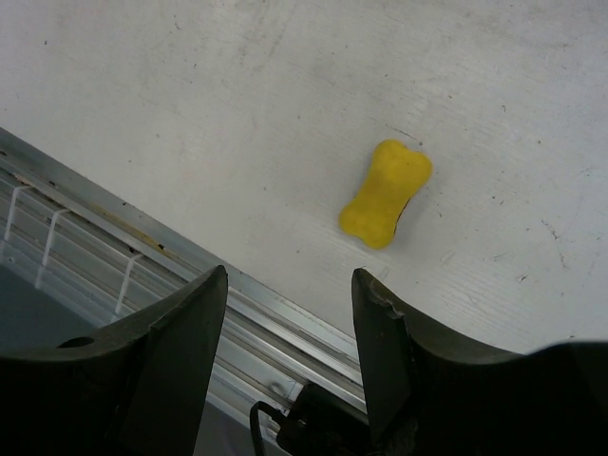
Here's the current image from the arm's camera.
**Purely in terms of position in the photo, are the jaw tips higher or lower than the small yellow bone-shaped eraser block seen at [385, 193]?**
In the photo, the jaw tips appear lower than the small yellow bone-shaped eraser block seen at [385, 193].

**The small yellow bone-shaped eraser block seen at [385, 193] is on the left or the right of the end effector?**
right

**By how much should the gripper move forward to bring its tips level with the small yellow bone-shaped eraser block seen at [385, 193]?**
Close to 10.0cm.

